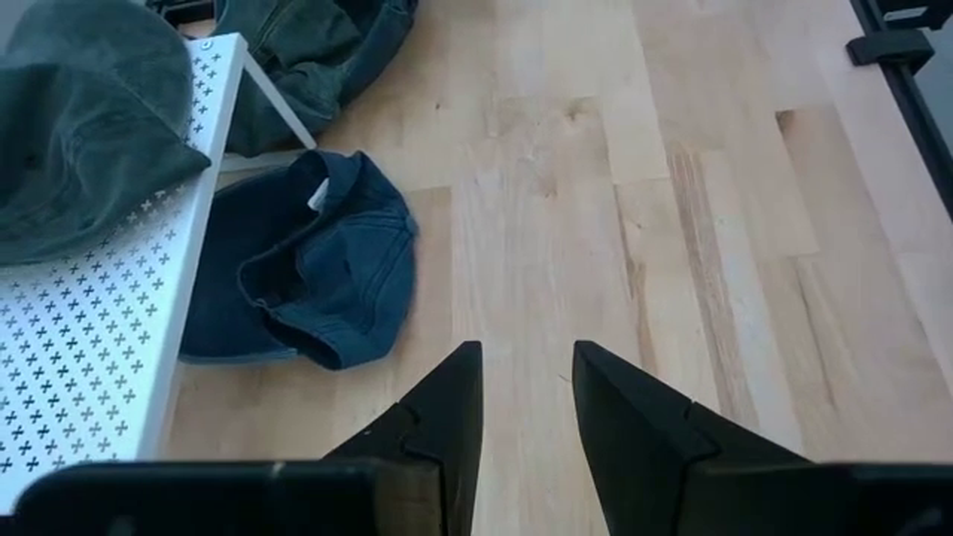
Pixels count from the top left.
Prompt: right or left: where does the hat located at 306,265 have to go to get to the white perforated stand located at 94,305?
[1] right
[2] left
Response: 2

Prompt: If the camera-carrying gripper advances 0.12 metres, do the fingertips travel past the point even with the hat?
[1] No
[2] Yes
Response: 1

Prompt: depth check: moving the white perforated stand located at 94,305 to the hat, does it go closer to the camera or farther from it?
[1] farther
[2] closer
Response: 1

